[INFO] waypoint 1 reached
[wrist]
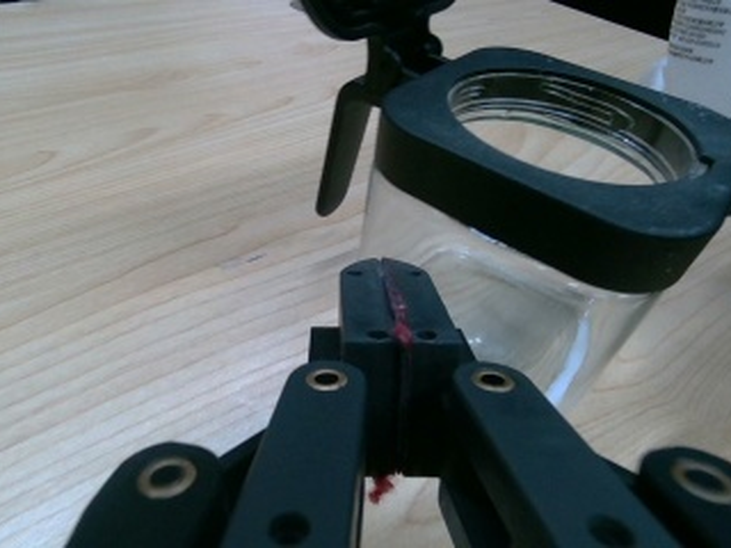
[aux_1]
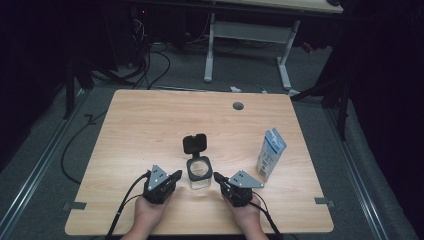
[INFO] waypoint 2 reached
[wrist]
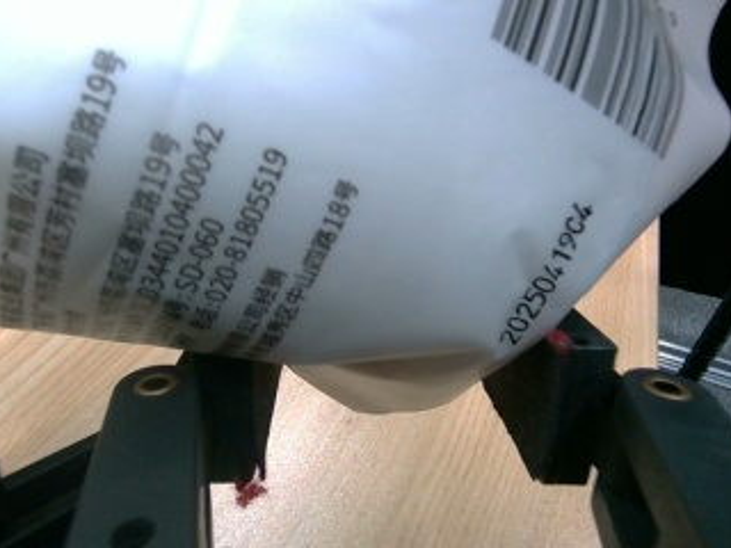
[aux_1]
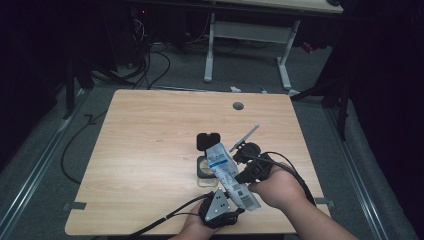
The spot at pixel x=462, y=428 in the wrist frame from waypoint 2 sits 17.2 cm from the camera.
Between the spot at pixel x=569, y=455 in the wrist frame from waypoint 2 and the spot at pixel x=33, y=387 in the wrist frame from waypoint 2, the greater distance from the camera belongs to the spot at pixel x=33, y=387 in the wrist frame from waypoint 2.
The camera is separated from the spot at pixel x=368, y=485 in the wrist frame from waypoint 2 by 15.3 cm.
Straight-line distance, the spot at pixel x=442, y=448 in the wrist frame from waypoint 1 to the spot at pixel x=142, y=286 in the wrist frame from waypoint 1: 13.3 cm.
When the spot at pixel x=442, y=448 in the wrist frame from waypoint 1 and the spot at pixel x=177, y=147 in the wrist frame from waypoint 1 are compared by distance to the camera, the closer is the spot at pixel x=442, y=448 in the wrist frame from waypoint 1.
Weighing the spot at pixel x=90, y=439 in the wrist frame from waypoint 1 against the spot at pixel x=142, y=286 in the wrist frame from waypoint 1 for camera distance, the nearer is the spot at pixel x=90, y=439 in the wrist frame from waypoint 1.
